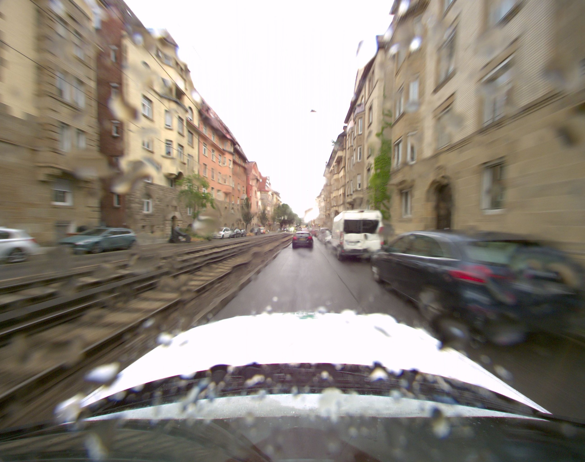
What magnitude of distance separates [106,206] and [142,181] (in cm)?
372

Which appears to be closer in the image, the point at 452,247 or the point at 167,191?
the point at 452,247

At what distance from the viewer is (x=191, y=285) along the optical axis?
20.5 feet

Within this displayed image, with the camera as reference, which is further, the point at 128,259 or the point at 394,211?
the point at 394,211

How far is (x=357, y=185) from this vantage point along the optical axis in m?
26.0

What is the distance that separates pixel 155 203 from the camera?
23755 millimetres

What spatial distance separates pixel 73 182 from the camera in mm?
15435

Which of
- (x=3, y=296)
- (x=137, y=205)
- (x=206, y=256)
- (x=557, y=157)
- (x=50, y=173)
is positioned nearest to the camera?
(x=3, y=296)

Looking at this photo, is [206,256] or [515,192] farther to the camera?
[206,256]

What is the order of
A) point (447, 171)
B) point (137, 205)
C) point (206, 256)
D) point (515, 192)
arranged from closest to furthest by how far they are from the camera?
point (515, 192)
point (447, 171)
point (206, 256)
point (137, 205)

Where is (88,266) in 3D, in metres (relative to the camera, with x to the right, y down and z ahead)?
(-7.45, 1.30, 7.84)

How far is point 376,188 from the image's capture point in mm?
21054

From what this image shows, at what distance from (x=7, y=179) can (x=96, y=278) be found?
12.8 meters

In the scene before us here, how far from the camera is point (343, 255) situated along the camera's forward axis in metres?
10.4

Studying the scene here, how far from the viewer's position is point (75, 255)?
11095 millimetres

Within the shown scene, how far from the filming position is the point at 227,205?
45.7m

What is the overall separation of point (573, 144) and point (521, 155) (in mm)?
1333

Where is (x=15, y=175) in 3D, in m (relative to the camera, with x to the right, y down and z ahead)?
(-15.79, -2.99, 12.31)

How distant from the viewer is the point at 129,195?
66.9ft

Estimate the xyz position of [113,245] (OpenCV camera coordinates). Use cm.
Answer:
(-1128, 95, 1350)

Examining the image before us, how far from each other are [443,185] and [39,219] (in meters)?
23.5

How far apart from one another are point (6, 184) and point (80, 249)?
552cm

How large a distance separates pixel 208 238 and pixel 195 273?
19887 millimetres
